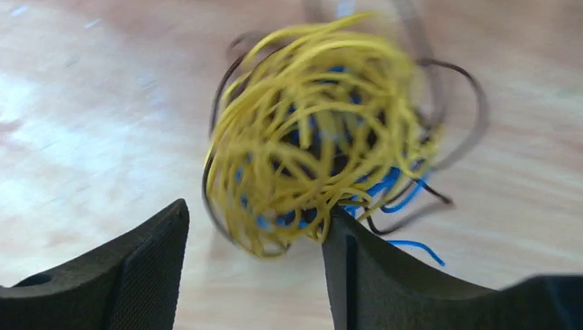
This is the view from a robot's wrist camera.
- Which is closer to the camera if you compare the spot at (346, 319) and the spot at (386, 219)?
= spot at (346, 319)
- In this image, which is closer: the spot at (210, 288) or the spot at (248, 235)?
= spot at (248, 235)
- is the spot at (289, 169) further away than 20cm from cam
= no
